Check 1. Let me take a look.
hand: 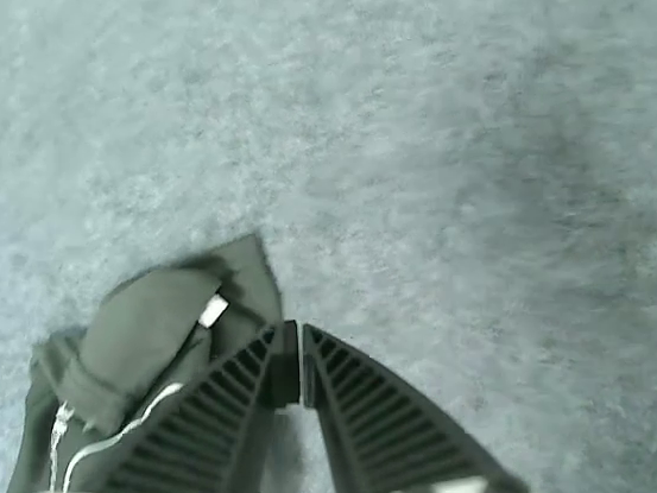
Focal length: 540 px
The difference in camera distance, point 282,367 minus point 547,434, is -15.5 cm.
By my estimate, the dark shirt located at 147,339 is 27.7 cm from the camera.
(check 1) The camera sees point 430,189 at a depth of 29.7 cm.
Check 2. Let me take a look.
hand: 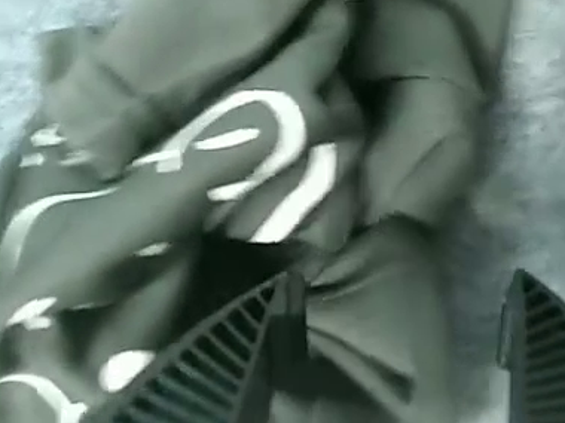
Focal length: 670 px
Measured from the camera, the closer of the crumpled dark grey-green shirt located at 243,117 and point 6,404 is the crumpled dark grey-green shirt located at 243,117.
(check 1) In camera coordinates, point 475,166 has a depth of 29.4 cm.
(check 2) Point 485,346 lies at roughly 16.6 cm from the camera.
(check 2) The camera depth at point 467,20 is 16.5 cm.
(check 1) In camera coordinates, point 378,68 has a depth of 31.0 cm.
